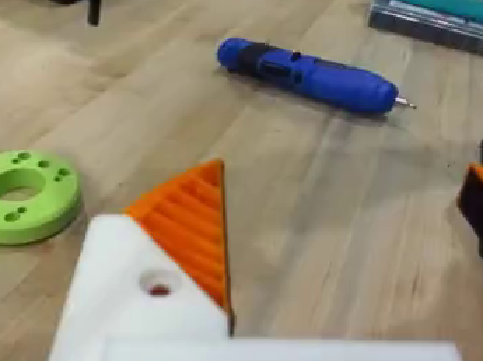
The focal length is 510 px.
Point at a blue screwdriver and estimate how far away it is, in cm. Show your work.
Position in the image: (345, 86)
Edge pixels: (219, 50), (414, 106)
Apparent span = √((414 − 219)² + (106 − 50)²) = 203 px
Physical span ≈ 22.8 cm
Distance from the camera = focal length × physical span / apparent span = 510 × 22.8 / 203 = 57.3 cm
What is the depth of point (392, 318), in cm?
35.2
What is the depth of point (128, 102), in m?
0.522
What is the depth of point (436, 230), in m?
0.429
